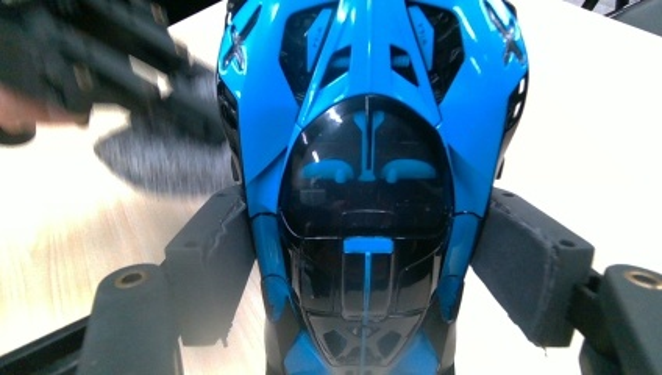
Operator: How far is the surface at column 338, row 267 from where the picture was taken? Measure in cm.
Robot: 7.3cm.
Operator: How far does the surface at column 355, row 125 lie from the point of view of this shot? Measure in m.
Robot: 0.066m.
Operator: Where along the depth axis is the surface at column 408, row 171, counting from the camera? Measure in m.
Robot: 0.068m.
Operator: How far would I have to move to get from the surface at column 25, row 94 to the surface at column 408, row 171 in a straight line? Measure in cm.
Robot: 14.1cm.
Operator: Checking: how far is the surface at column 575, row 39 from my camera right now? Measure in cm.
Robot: 30.2cm.
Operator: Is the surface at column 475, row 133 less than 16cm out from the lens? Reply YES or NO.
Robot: YES.
